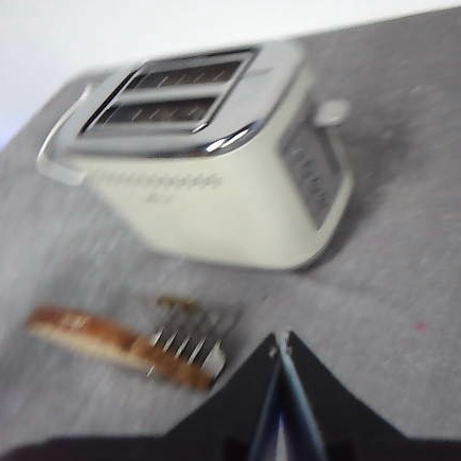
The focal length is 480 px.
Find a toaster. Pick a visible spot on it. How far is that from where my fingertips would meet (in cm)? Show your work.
Where the fingertips would meet: at (285, 367), depth ≈ 12.3 cm
Toaster: at (213, 151), depth ≈ 36.4 cm
Ahead = object depth - fingertip depth = 36.4 - 12.3 = 24.1 cm
Right of the fingertips ≈ -5.3 cm
Down from the fingertips ≈ -10.7 cm
Total distance = √(ahead² + right² + down²) = √(24.1² + (-5.3)² + (-10.7)²) = 26.9 cm
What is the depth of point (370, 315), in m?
0.429
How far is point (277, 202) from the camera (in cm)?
40.6
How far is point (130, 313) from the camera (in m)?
0.545
